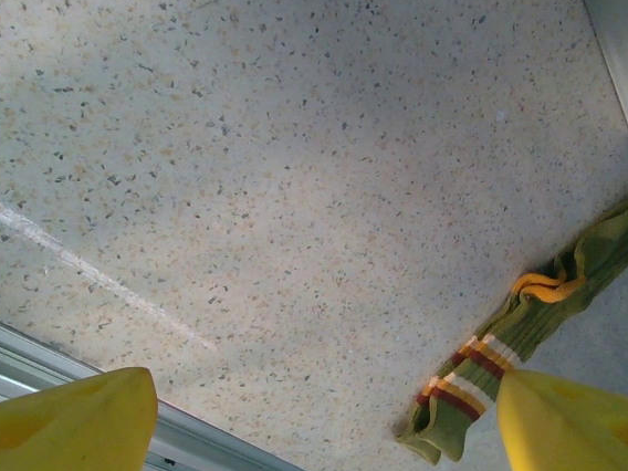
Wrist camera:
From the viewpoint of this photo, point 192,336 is 0.25 m away.
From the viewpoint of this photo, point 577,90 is 0.30 m away.
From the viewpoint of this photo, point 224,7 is 0.19 m away.
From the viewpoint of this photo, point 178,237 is 0.23 m away.
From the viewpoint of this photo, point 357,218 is 0.27 m away.
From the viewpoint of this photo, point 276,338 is 0.28 m away.
